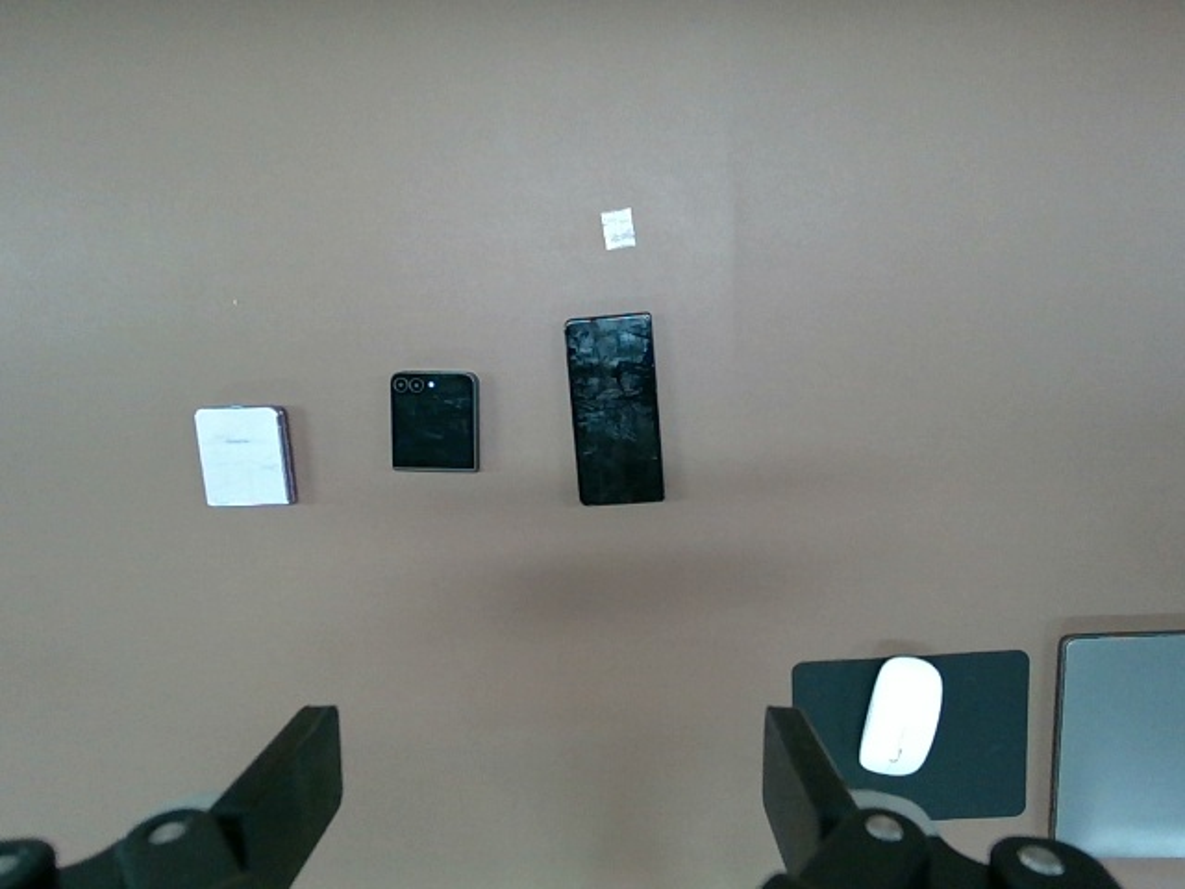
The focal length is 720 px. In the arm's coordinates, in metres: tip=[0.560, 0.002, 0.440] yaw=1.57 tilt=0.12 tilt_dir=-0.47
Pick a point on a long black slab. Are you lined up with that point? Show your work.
Long black slab: pixel (615, 410)
Where the gripper would land: (615, 421)
Offset right in the image ≈ 0.000 m
Offset up in the image ≈ 0.010 m
Image right, in the arm's axes = (cos(yaw), sin(yaw)) = (cos(1.57), sin(1.57)) = (0.001, 1.000)
Image up, in the arm's axes = (-sin(yaw), cos(yaw)) = (-1.000, 0.001)
Move = offset right × image right + offset up × image up = 0.000 × (0.001, 1.000) + 0.010 × (-1.000, 0.001) = (-0.010, 0.000) m
Goal = tip + move = (0.560, 0.002) + (-0.010, 0.000) = (0.550, 0.002) m
Distance to move = √((-0.010)² + 0.000²) = 0.010 m
Lined up (within 0.02 m)? 0.010 < 0.02, so yes
